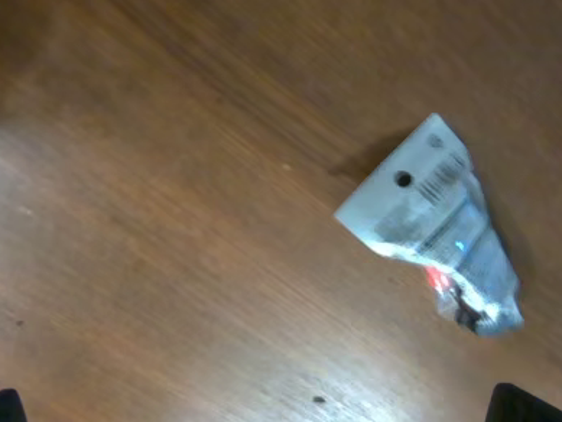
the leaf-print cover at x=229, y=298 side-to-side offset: leaf-print cover not visible
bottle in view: false
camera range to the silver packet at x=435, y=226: 248 millimetres
